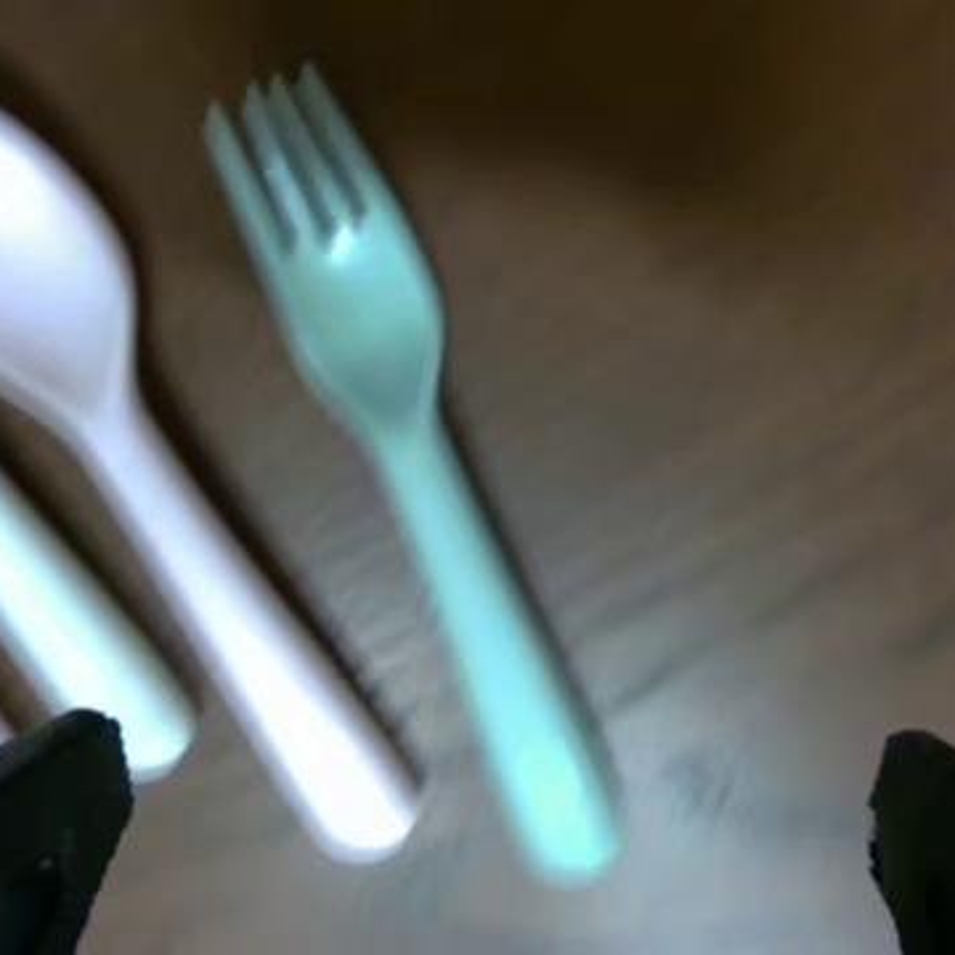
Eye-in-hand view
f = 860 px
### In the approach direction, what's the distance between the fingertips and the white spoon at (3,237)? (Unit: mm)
76 mm.

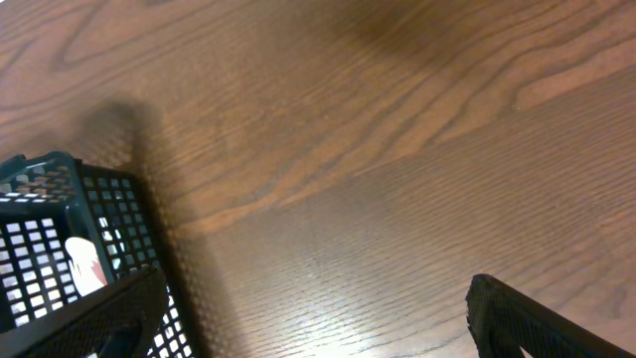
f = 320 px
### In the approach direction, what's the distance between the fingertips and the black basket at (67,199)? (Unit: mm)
222 mm.

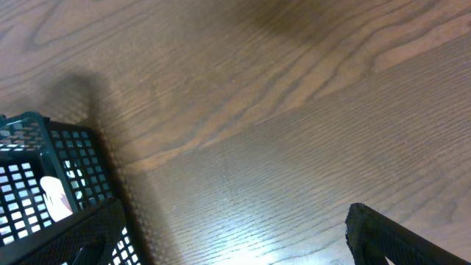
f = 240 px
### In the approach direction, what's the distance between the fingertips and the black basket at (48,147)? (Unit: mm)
146 mm.

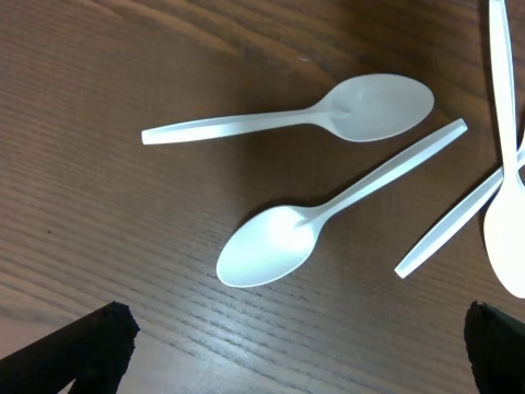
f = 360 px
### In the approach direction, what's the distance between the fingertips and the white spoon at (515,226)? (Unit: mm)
108 mm.

